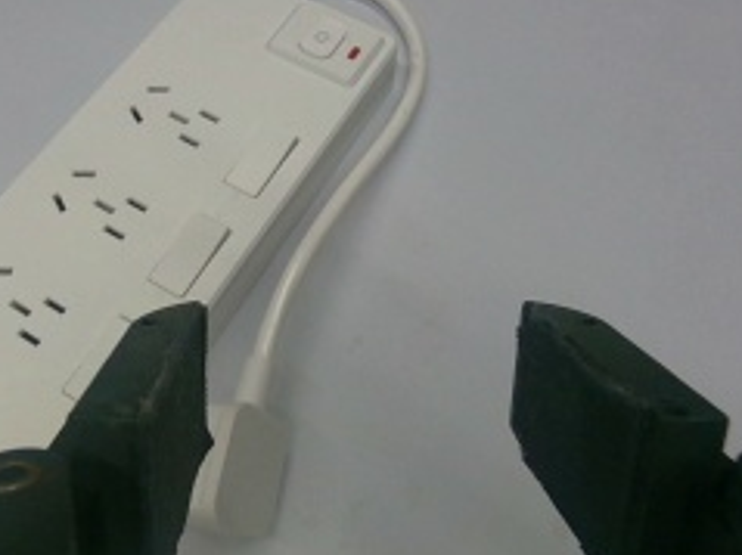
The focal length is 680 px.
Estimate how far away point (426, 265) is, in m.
0.245
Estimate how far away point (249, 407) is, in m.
0.192
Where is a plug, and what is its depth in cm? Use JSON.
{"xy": [240, 479], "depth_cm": 18.8}
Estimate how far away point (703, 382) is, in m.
0.229
